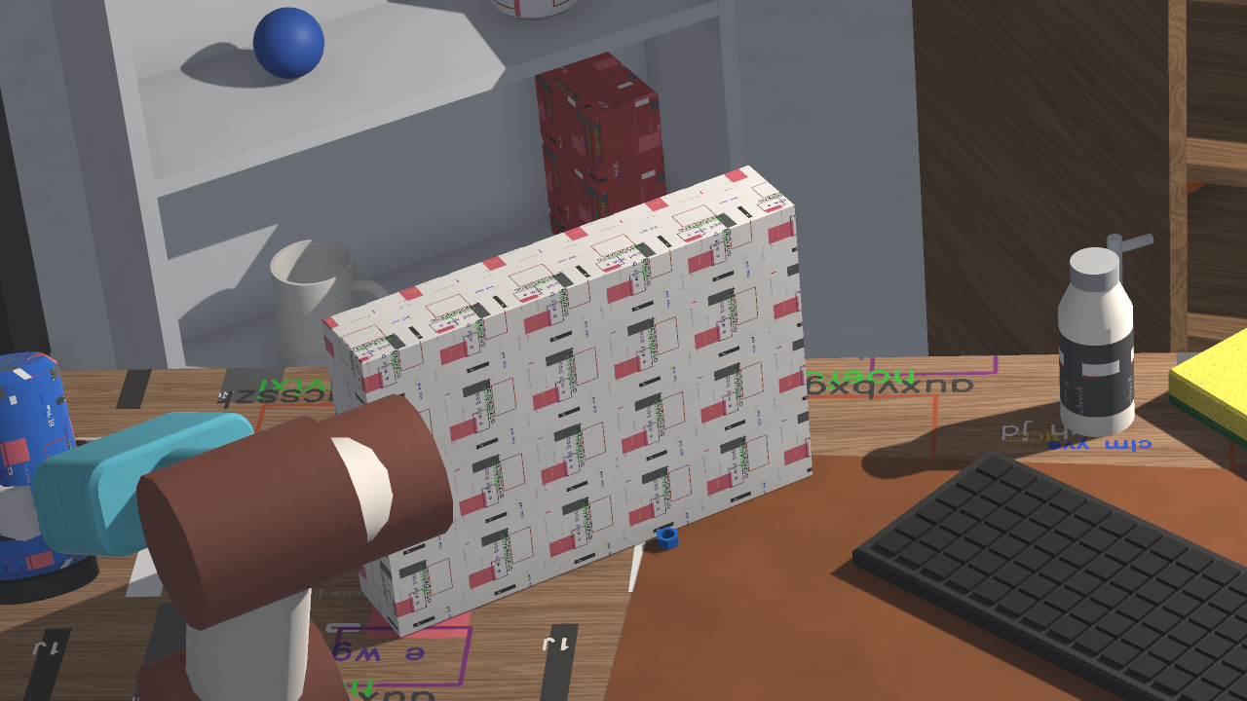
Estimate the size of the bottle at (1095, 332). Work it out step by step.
Actual span ~ 12.3 cm
Edges: (1095, 247), (1095, 436)
Span in pixels = 436 - 247 = 189 px
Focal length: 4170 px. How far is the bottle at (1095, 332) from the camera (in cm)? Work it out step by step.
Distance = focal length * actual span / span in pixels = 4170 * 12.3 / 189 = 271.4 cm
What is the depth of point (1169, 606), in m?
2.415
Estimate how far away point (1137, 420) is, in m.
2.597
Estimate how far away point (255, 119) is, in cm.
326.8
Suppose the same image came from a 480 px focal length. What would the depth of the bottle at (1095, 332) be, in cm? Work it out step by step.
Distance = focal length * actual span / span in pixels = 480 * 12.3 / 189 = 31.2 cm
